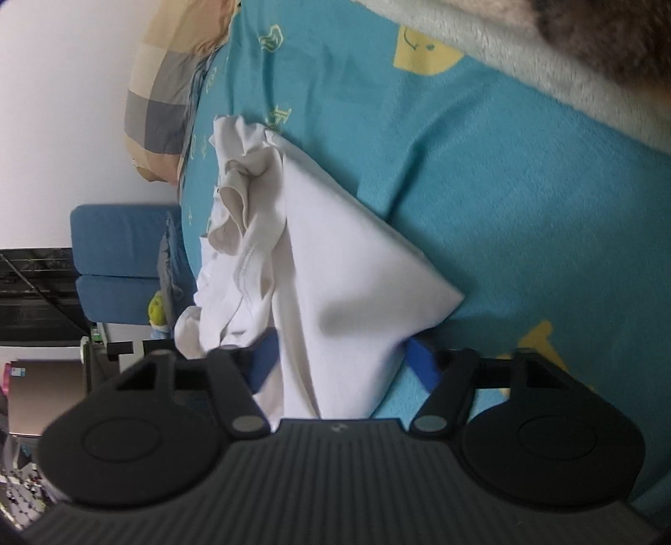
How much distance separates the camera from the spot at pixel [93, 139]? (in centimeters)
84.6 centimeters.

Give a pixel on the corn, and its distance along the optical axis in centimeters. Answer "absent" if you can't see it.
absent

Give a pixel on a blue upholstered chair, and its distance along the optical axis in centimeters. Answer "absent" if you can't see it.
[122, 260], 120.8 centimeters

